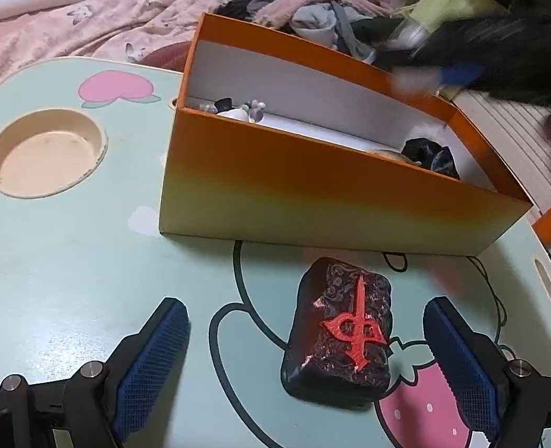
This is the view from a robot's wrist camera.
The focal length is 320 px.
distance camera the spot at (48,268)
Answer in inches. Maybe 4.3 inches.
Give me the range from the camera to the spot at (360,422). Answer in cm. Roughly 11.5 centimeters from the viewpoint.
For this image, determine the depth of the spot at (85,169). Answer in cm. I'd say 14.8 centimeters.
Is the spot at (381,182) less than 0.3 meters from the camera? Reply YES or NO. YES.
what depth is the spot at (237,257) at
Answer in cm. I'd say 15.3 centimeters.
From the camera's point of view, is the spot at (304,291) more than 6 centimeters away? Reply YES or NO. YES.
